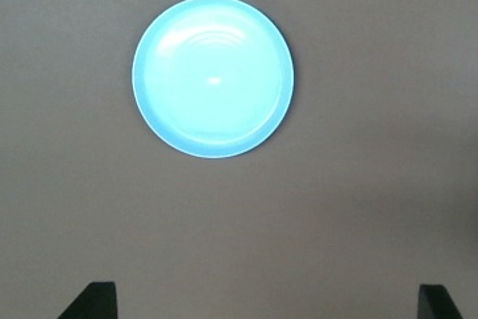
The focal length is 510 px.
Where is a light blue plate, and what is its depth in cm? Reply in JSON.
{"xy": [211, 69], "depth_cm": 59.7}
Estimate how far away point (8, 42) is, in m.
0.599
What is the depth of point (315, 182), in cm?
61.7
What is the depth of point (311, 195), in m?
0.619
